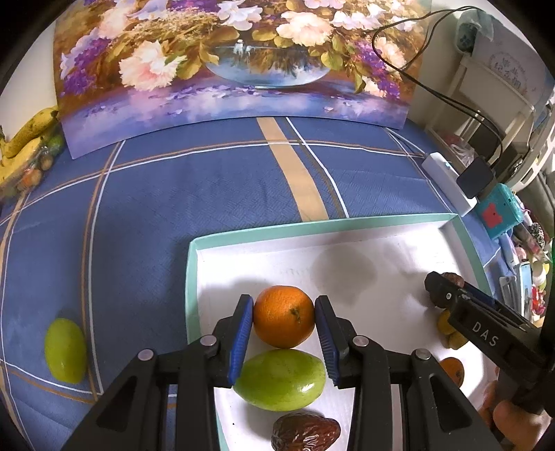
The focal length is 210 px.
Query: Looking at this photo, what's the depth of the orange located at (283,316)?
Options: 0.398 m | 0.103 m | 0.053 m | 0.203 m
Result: 0.103 m
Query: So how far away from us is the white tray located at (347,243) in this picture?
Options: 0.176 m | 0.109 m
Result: 0.176 m
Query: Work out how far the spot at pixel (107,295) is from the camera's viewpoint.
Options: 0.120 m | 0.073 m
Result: 0.120 m
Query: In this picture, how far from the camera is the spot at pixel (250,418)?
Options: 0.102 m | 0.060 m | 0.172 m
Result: 0.102 m
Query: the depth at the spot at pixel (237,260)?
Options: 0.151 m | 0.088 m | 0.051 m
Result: 0.151 m
